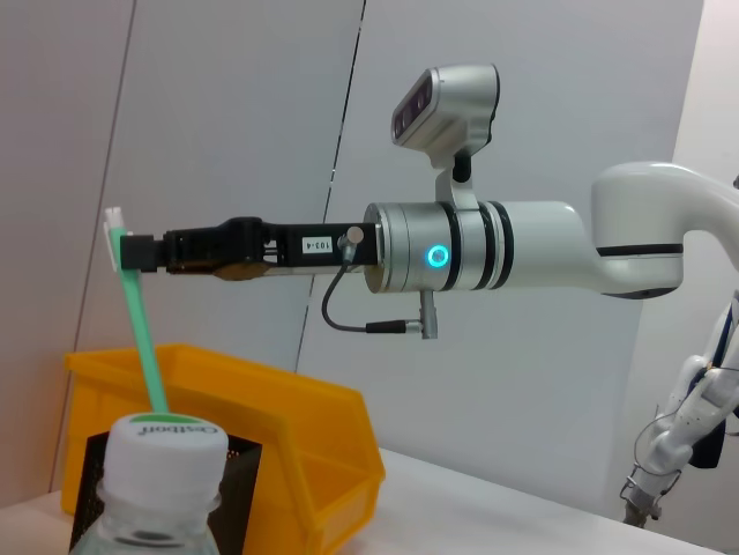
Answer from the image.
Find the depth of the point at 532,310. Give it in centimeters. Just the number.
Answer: 85.3
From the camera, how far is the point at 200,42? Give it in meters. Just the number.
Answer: 0.644
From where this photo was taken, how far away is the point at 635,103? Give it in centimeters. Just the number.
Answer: 81.8
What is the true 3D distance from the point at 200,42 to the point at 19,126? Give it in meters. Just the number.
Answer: 0.212
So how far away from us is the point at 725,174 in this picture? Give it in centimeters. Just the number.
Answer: 239.3
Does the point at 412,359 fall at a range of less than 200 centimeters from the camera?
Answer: Yes.
